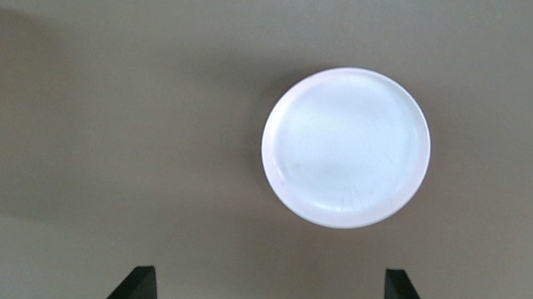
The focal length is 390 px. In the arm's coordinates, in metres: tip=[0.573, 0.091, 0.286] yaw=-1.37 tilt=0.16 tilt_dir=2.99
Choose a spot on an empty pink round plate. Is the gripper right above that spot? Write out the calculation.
Empty pink round plate: at (345, 147)
Going straight down, the gripper lands at: (301, 125)
Offset right in the image ≈ 0.049 m
Offset up in the image ≈ -0.028 m
Image right, in the arm's axes = (cos(yaw), sin(yaw)) = (cos(-1.37), sin(-1.37)) = (0.199, -0.980)
Image up, in the arm's axes = (-sin(yaw), cos(yaw)) = (0.980, 0.199)
Move = offset right * image right + offset up * image up = 0.049 * (0.199, -0.980) + (-0.028) * (0.980, 0.199) = (-0.018, -0.054) m
Target = tip + move = (0.573, 0.091) + (-0.018, -0.054) = (0.555, 0.037) m
Distance to move = sqrt((-0.018)^2 + (-0.054)^2) = 0.057 m
Lined up (within 0.02 m)? 0.057 >= 0.02, so no
